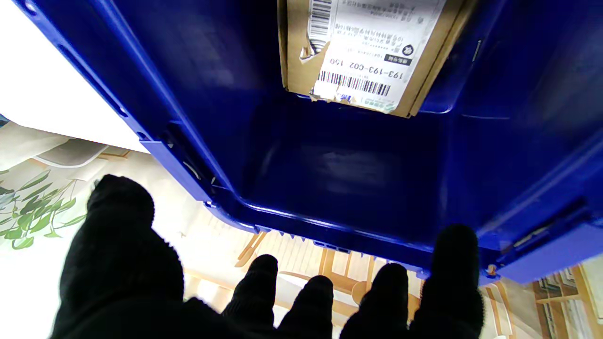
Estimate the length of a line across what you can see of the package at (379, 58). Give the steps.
Physical size ≈ 11.3 cm
Opposite edges: (280, 58), (445, 58)
Size in pixels = 445 − 280 = 165 px
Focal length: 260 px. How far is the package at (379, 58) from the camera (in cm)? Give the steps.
Distance from the camera = focal length × physical size / size in pixels = 260 × 11.3 / 165 = 17.8 cm
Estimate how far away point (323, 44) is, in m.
0.176
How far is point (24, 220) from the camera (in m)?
0.462
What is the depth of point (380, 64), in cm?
17.7
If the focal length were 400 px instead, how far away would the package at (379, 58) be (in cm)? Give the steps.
Distance from the camera = focal length × physical size / size in pixels = 400 × 11.3 / 165 = 27.4 cm
